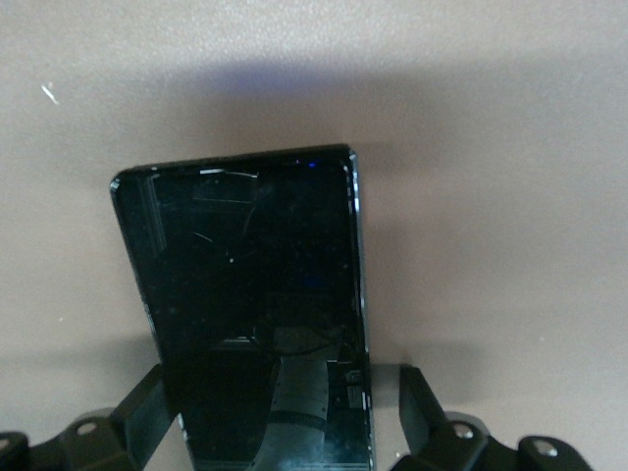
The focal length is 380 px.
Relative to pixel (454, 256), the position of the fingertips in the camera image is lower.
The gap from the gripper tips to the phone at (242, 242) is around 7.8 cm.
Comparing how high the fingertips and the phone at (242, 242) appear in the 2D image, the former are lower.
